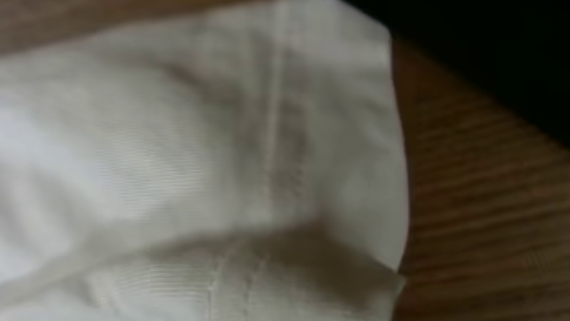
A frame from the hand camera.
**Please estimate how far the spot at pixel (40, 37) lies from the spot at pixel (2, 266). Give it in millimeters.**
67

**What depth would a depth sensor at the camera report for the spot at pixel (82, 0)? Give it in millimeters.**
149

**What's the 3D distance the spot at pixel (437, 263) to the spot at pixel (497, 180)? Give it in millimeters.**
25

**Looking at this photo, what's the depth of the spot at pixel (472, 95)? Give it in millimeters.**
125

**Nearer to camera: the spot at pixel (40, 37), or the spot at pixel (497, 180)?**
spot at pixel (497, 180)

